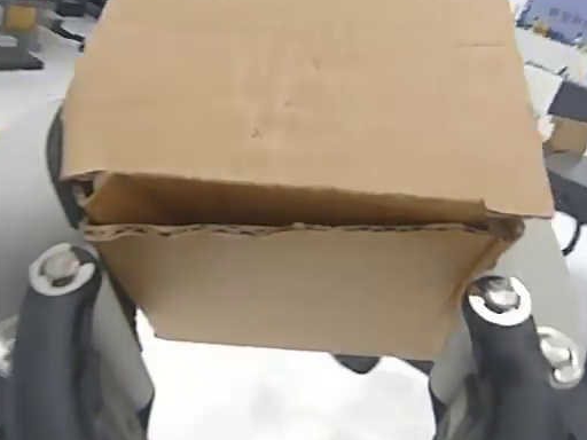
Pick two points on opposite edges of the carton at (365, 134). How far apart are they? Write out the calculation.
Real size ≈ 7.8 cm
Edges: (62, 128), (541, 139)
Size in pixels = sqrt((541 - 62)^2 + (139 - 128)^2) = 479 px
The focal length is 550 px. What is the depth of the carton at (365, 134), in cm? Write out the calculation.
Depth = focal length * real size / size in pixels = 550 * 7.8 / 479 = 9.0 cm
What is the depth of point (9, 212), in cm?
9.0
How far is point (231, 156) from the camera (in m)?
0.085
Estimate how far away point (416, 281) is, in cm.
10.0
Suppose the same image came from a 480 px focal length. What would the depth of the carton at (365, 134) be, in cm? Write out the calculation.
Depth = focal length * real size / size in pixels = 480 * 7.8 / 479 = 7.8 cm
